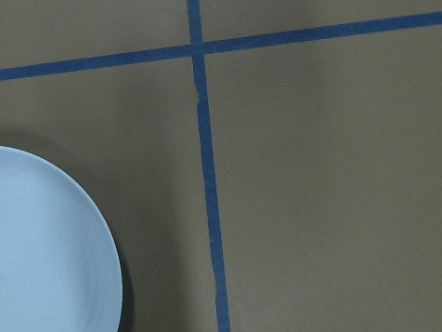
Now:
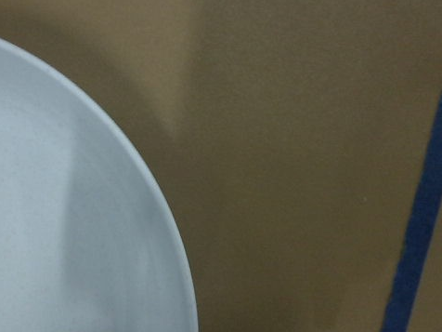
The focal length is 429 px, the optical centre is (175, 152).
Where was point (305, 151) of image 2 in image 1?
[147, 151]
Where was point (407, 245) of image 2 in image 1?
[206, 178]
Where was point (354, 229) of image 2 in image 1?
[180, 179]
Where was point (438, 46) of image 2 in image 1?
[188, 87]
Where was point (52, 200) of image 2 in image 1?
[41, 210]
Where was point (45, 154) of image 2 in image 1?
[32, 190]
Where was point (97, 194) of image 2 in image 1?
[60, 201]
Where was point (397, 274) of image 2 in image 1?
[206, 193]
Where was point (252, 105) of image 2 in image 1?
[117, 138]
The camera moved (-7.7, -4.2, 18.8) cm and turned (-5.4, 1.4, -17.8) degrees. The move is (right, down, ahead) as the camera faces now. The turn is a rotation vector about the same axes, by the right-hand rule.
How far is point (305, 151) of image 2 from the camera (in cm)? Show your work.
Match in image 1: (147, 151)
Lens distortion: small
With the camera's turn undone = (147, 151) rotated by (5.4, -1.4, 17.8) degrees = (144, 101)
Shift in x = 144 - 305 = -161 px
Pixels from centre = 144 - 175 = -31 px
Depth = (focal length * move right - pixels from centre * move ahead) / shift = (429 * (-7.7) - (-31) * 18.8) / (-161) = (-3303.3 - (-582.8)) / (-161) = -2720.5 / (-161) = 16.9 cm
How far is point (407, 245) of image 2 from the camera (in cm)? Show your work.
Match in image 1: (206, 178)
Lens distortion: small
With the camera's turn undone = (206, 178) rotated by (5.4, -1.4, 17.8) degrees = (192, 145)
Shift in x = 192 - 407 = -215 px
Pixels from centre = 192 - 175 = 17 px
Depth = (focal length * move right - pixels from centre * move ahead) / shift = (429 * (-7.7) - 17 * 18.8) / (-215) = (-3303.3 - 319.6) / (-215) = -3622.9 / (-215) = 16.9 cm
